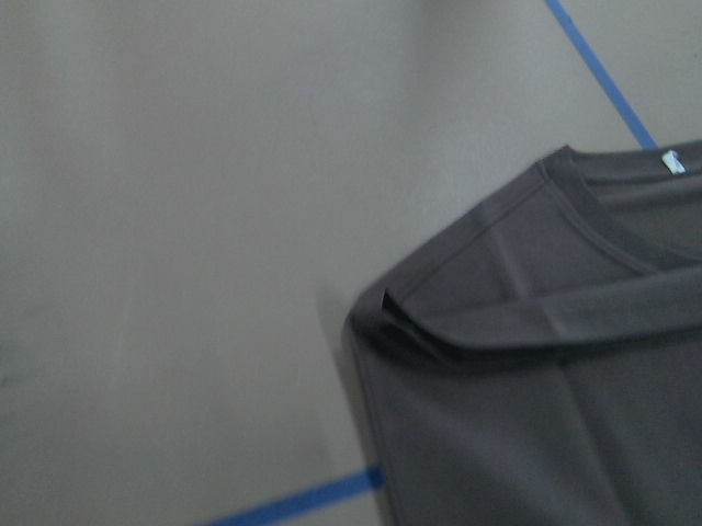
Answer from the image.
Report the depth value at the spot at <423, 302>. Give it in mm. The spot at <423, 302> sits about 268 mm away.
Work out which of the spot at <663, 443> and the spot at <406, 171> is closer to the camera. The spot at <663, 443> is the nearer one.
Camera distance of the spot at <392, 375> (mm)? I'd estimate 253 mm.
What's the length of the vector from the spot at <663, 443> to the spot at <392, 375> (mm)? It comes to 133 mm.
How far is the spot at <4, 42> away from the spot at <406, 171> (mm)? ~277 mm
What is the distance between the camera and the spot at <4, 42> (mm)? The camera is 333 mm from the spot at <4, 42>.
